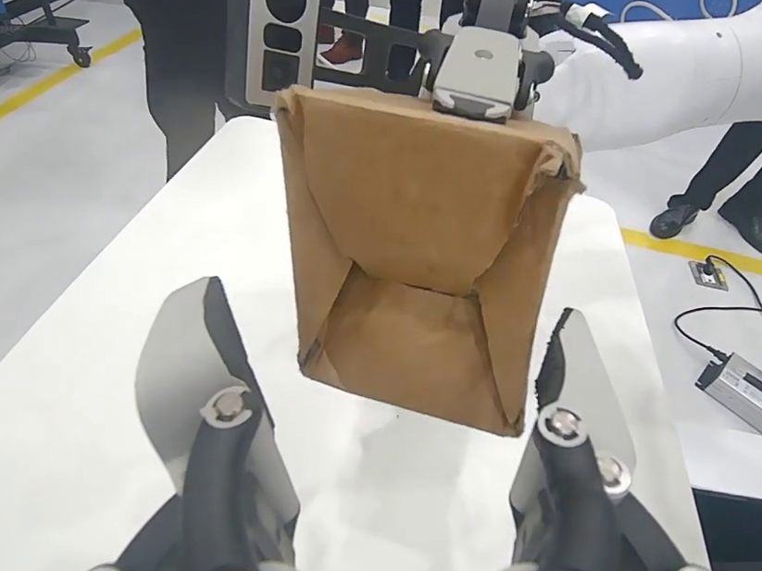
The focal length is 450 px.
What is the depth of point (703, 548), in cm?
34.4
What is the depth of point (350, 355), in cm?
13.9
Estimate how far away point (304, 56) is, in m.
0.194
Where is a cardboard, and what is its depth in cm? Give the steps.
Position in the image: (423, 218)
Edge pixels: (289, 221), (545, 284)
Apparent size = √((545 - 289)² + (284 - 221)²) = 264 px
True size ≈ 6.9 cm
Distance = focal length × true size / apparent size = 450 × 6.9 / 264 = 11.8 cm
